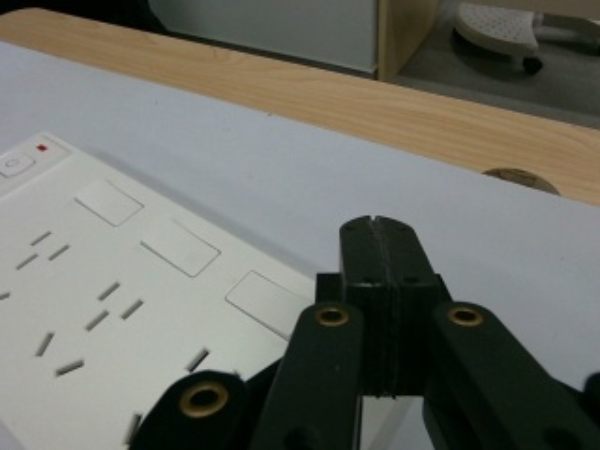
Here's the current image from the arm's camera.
### distance camera pixel (527, 285)
(in millimeters)
153

### Distance of pixel (531, 231) from the lens? (in millimeters)
171

### What's the range from the camera to pixel (327, 47)? (in millimeters)
1368

### Estimate how far from the lens pixel (85, 128) is. (in millimeters)
263

